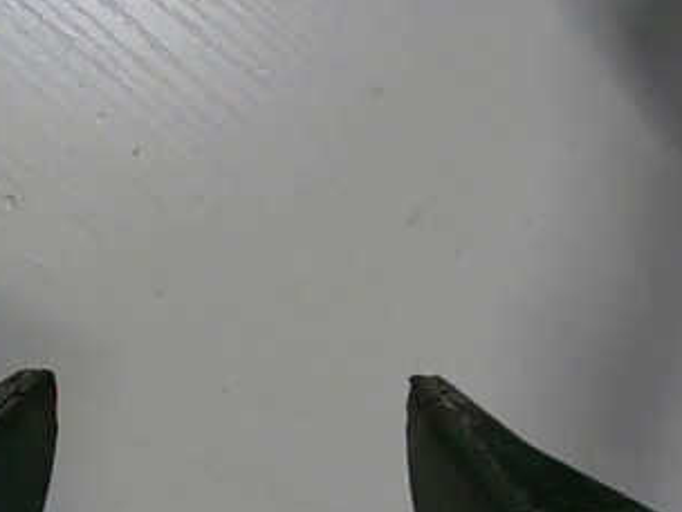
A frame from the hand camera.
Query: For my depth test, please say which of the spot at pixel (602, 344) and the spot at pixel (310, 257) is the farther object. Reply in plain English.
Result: Looks like the spot at pixel (602, 344).
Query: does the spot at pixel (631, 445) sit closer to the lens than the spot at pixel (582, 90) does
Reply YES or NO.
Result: NO
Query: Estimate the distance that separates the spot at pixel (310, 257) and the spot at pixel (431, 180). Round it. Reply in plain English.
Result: Approximately 2 inches.
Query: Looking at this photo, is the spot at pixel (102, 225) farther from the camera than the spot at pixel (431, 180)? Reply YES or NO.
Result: NO
